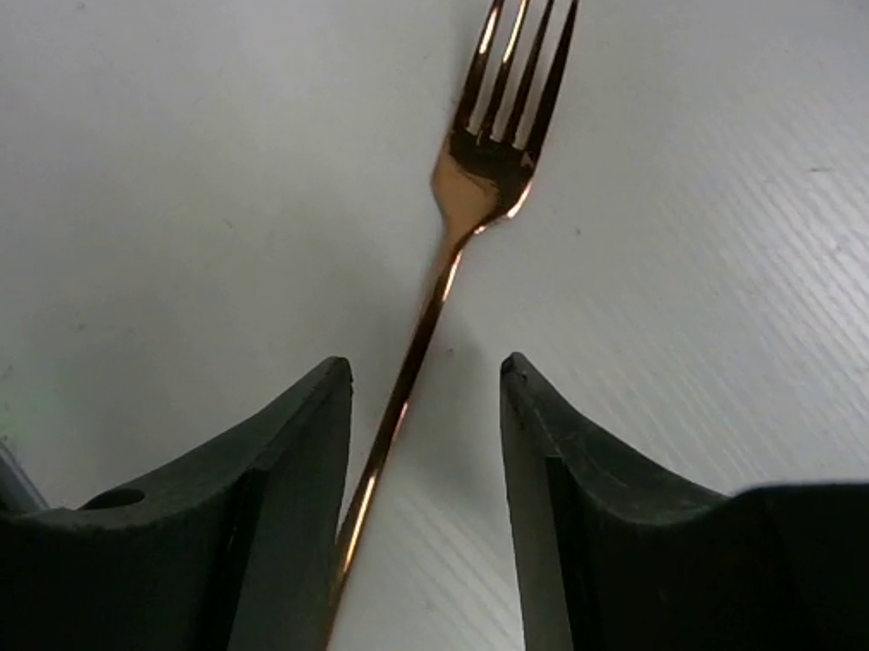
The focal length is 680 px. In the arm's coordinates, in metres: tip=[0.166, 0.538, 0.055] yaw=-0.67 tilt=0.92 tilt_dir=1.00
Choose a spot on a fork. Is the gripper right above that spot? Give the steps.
Fork: at (480, 174)
Where the gripper would land: (437, 362)
Gap right in the picture ≈ 0.012 m
Gap up in the picture ≈ 0.046 m
Picture right, in the arm's axes = (cos(yaw), sin(yaw)) = (cos(-0.67), sin(-0.67)) = (0.784, -0.621)
Picture up, in the arm's axes = (-sin(yaw), cos(yaw)) = (0.621, 0.784)
Move = gap right × picture right + gap up × picture up = 0.012 × (0.784, -0.621) + 0.046 × (0.621, 0.784) = (0.038, 0.029) m
Goal = tip + move = (0.166, 0.538) + (0.038, 0.029) = (0.204, 0.567) m
Length of the move = √(0.038² + 0.029²) = 0.048 m
Lined up (within 0.02 m)? 0.048 ≥ 0.02, so no
